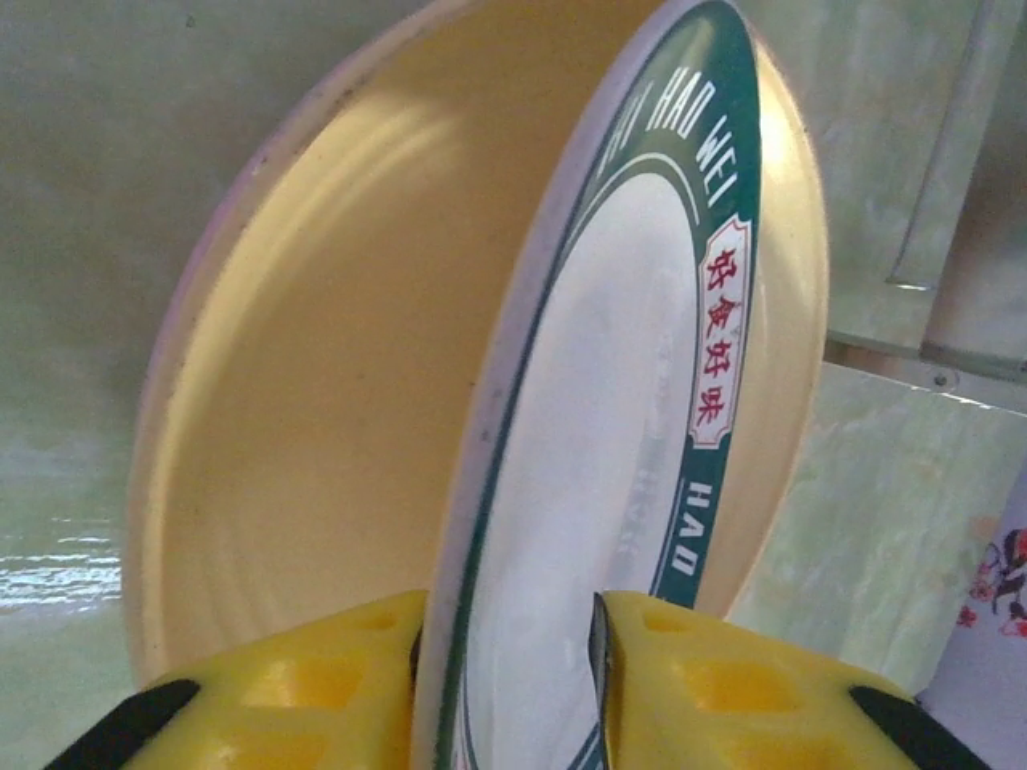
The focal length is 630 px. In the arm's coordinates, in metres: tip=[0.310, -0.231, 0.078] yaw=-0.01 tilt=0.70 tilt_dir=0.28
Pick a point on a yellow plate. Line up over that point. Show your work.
Yellow plate: pixel (321, 355)
Going straight down, the gripper lands at: (347, 445)
Error right in the image ~ -0.004 m
Error up in the image ~ 0.022 m
Image right, in the arm's axes = (cos(yaw), sin(yaw)) = (cos(-0.01), sin(-0.01)) = (1.000, -0.010)
Image up, in the arm's axes = (-sin(yaw), cos(yaw)) = (0.010, 1.000)
Move = error right * image right + error up * image up = -0.004 * (1.000, -0.010) + 0.022 * (0.010, 1.000) = (-0.004, 0.022) m
New position = tip + move = (0.310, -0.231) + (-0.004, 0.022) = (0.306, -0.209) m
Distance to move = sqrt((-0.004)**2 + 0.022**2) = 0.022 m
Lined up before the move (within 0.02 m)? 0.022 >= 0.02, so no
